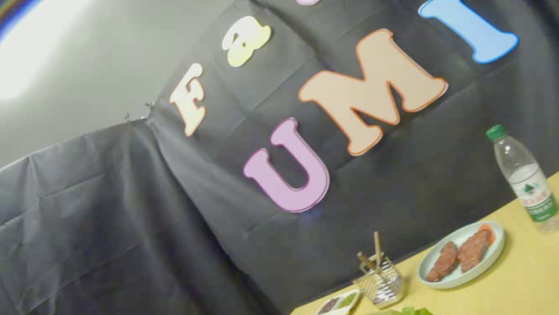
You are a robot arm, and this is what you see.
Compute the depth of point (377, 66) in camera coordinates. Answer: I'd say 31.4 inches.
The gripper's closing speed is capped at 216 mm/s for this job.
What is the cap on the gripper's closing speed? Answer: The closing speed is capped at 216 mm/s.
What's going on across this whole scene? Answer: A black sheet hangs behind a light yellowish table, with large pastel letters stuck to it. On the table are a plate of reddish-brown food, a clear bottle with a green cap, a small wire-like holder with sticks in it, a little divided dish and something leafy and green. The view is tilted, and a bright light shines in the upper left corner.
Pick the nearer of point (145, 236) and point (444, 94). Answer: I'd say point (444, 94).
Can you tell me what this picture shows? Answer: It shows a tilted view of a table with food and a bottle on it, in front of a black backdrop decorated with big colourful letters.
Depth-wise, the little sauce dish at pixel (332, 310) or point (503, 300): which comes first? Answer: The closer one is point (503, 300).
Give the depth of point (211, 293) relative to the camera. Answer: It's about 38.3 inches away.
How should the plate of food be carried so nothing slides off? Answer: Keep it level and move slowly.
